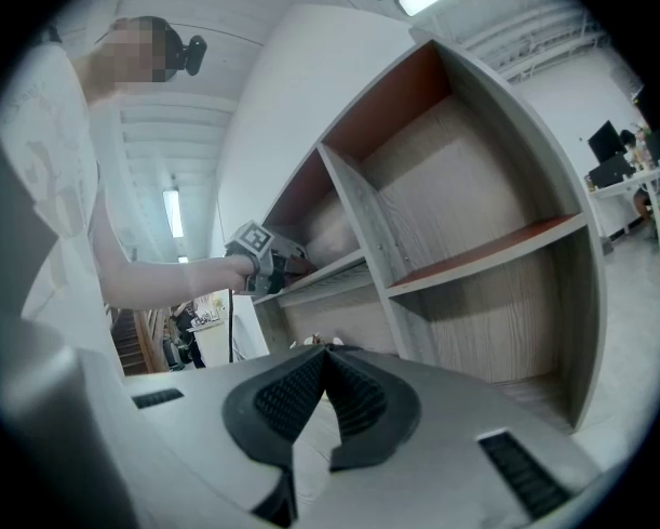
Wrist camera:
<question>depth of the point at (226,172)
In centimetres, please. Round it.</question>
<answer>129 centimetres</answer>
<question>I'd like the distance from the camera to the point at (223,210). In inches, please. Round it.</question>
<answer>59 inches</answer>
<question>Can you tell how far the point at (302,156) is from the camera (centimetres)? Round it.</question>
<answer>49 centimetres</answer>
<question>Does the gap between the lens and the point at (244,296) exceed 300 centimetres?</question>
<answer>No</answer>
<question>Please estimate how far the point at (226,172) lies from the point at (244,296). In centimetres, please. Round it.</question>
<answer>121 centimetres</answer>
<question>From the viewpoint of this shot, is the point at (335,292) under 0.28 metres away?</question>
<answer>No</answer>
